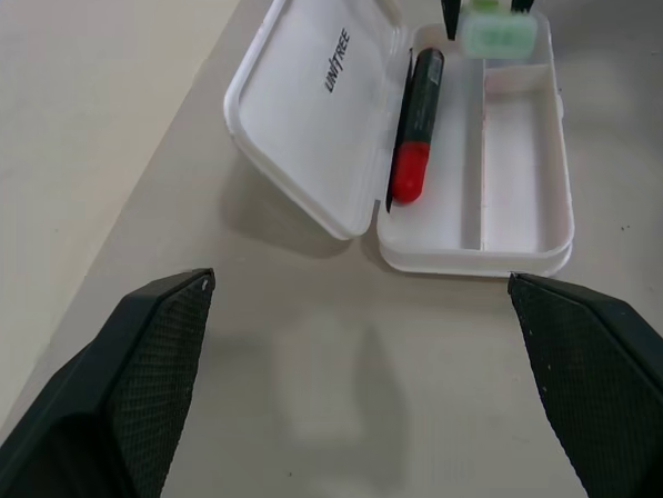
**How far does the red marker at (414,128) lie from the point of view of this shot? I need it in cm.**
24.1

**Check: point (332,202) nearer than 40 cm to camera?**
yes

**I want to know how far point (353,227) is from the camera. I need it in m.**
0.193

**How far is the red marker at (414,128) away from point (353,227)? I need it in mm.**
83

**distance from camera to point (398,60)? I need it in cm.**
28.4

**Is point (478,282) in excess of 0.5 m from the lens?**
no

